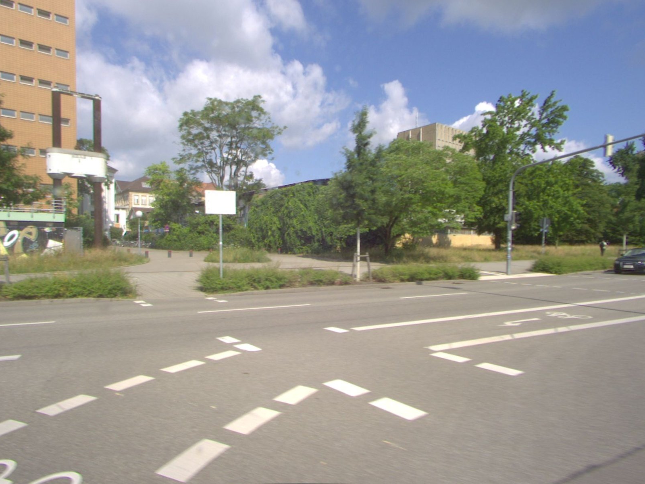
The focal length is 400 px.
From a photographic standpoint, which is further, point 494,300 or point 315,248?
point 315,248

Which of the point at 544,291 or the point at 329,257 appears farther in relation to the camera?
the point at 329,257

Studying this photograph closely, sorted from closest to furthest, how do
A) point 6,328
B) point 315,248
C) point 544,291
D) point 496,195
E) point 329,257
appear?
point 6,328 < point 544,291 < point 329,257 < point 315,248 < point 496,195

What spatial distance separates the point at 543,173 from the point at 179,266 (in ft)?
96.2

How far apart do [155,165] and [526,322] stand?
157 feet

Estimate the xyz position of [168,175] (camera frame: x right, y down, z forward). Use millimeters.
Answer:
(-19485, -8043, 49155)

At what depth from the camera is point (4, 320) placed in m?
8.04

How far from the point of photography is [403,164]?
80.9 ft

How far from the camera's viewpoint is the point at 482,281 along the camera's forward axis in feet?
60.4

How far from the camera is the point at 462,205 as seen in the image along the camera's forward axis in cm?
2321

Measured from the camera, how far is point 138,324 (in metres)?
7.76

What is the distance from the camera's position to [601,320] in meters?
8.63

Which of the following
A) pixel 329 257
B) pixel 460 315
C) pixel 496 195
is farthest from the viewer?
pixel 496 195

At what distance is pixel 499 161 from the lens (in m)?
36.9

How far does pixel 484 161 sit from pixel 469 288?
2640cm

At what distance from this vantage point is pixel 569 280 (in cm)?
1882

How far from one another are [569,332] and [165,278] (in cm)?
1374

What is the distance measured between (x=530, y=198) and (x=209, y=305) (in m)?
36.6

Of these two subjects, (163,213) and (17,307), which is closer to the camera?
(17,307)

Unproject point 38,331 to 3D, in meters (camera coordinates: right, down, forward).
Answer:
(-5.21, 1.58, 6.96)

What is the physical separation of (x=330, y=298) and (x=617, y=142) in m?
13.7

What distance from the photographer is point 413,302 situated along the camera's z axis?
11358 mm

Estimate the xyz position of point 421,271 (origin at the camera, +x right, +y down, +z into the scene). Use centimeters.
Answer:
(418, 120, 1713)
